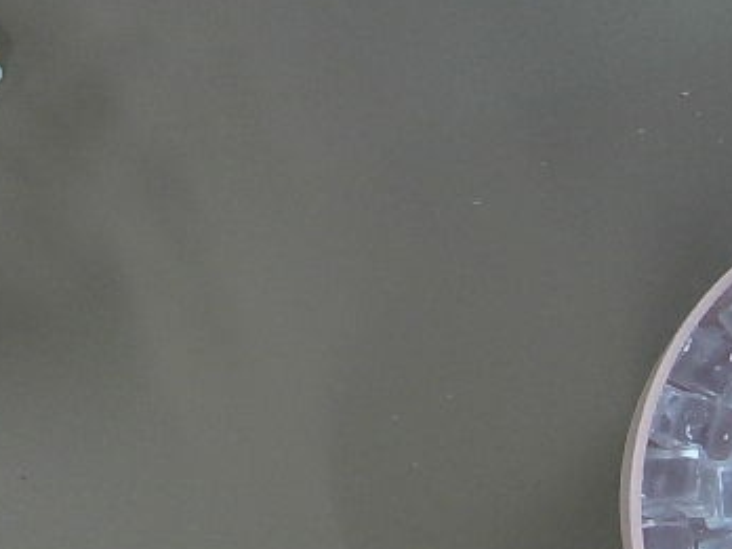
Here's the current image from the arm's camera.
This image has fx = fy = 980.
**Question:** quick q: pixel (x=501, y=537) under 60 cm from the cam?
**Answer:** Yes.

**Question:** Distance from pixel (x=501, y=537) to pixel (x=240, y=146)?
**Answer:** 19.0 cm.

**Question:** In this picture, how far from the camera is pixel (x=160, y=38)?
**Answer:** 41.4 cm.

**Question:** Where along the depth axis is pixel (x=167, y=120), counting from the camera?
**Answer:** 40.7 cm.

